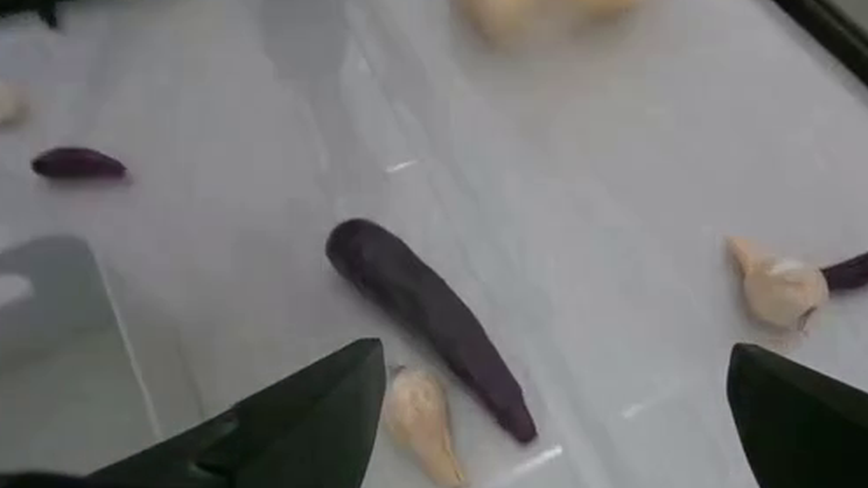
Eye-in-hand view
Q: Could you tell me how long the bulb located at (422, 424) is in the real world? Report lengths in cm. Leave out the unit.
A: 5.9
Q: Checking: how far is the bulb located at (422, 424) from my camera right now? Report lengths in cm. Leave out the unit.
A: 28.3
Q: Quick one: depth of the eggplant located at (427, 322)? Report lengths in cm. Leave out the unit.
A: 31.0
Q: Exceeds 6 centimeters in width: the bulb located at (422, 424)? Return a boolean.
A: False
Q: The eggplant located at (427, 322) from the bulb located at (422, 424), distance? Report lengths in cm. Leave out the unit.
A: 5.5
